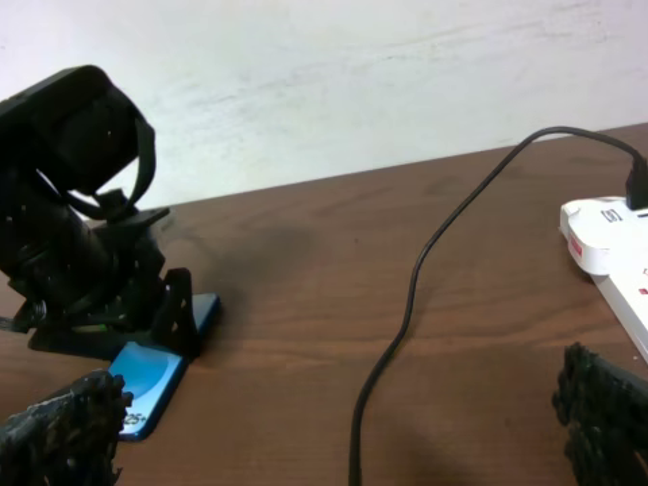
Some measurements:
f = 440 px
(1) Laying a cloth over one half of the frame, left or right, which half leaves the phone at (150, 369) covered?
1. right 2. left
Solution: 2
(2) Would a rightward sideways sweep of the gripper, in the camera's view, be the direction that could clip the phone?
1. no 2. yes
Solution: 1
